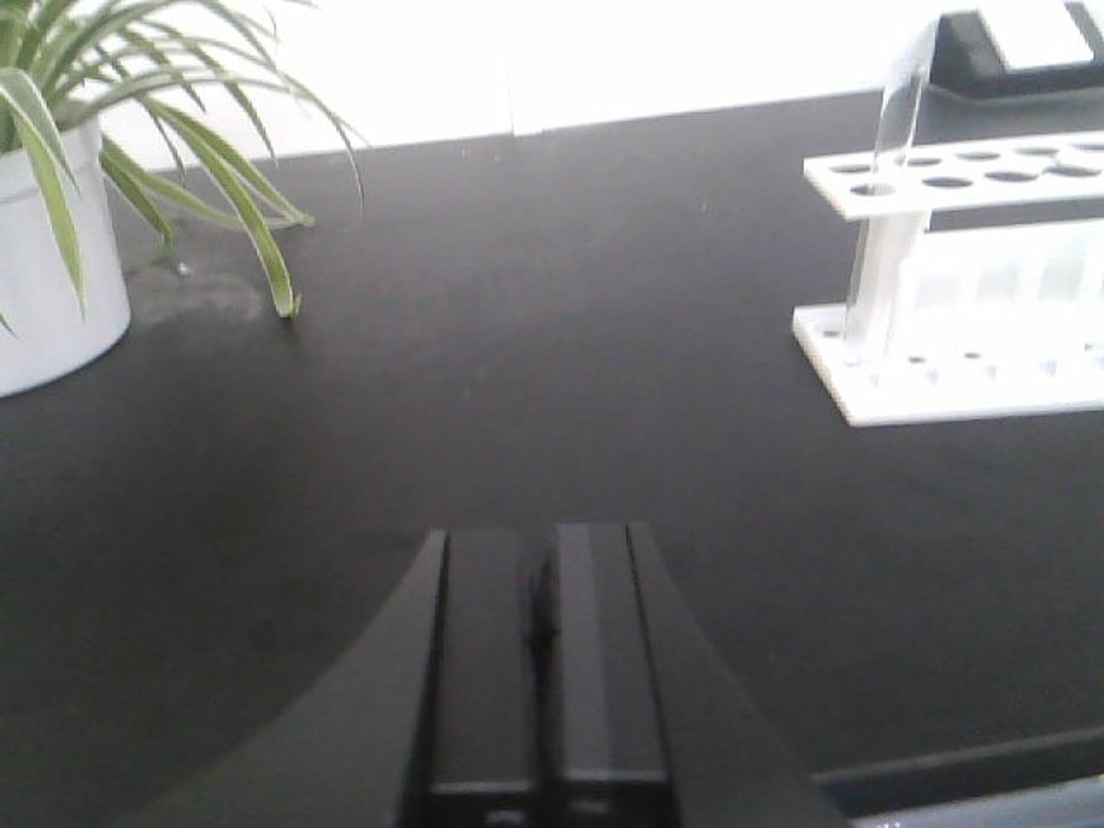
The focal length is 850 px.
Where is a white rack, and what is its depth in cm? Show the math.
Pixel: (959, 323)
Opposite edges: (943, 145), (961, 418)
Size in the image = √((961 - 943)² + (418 - 145)²) = 274 px
Physical size ≈ 13.8 cm
Depth = focal length × physical size / size in the image = 850 × 13.8 / 274 = 42.8 cm
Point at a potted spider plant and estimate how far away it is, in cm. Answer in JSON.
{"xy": [78, 59], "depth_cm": 48.4}
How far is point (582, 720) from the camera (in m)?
0.081
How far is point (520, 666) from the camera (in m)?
0.090
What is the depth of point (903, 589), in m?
0.308
